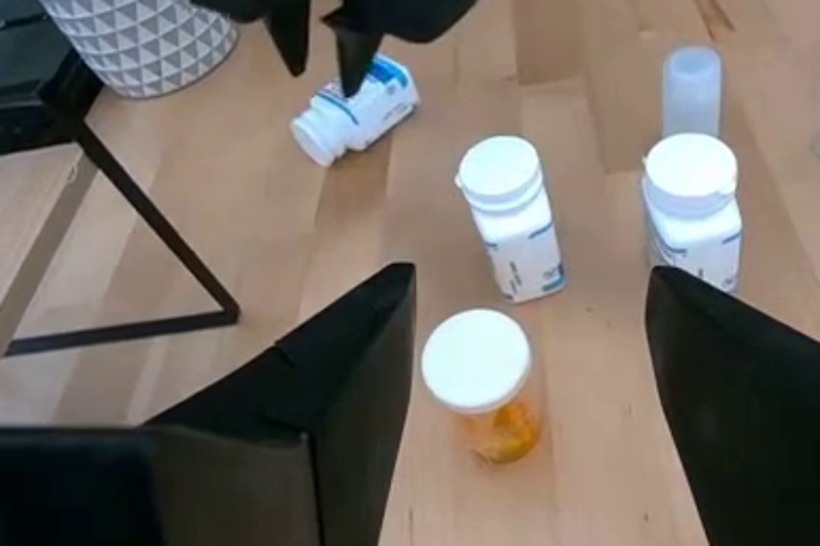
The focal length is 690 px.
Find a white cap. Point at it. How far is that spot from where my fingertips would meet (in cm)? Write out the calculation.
Where the fingertips would meet: at (537, 302), depth ≈ 11.0 cm
White cap: at (479, 383), depth ≈ 27.8 cm
Ahead = object depth − fingertip depth = 27.8 − 11.0 = 16.8 cm
Right of the fingertips ≈ -0.8 cm
Down from the fingertips ≈ 6.2 cm
Straight-line distance = √(ahead² + right² + down²) = √(16.8² + (-0.8)² + 6.2²) = 17.9 cm
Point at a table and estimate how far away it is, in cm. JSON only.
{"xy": [345, 243], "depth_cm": 43.9}
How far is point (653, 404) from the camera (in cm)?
32.3
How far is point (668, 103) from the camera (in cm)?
41.0
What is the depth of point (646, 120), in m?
0.457
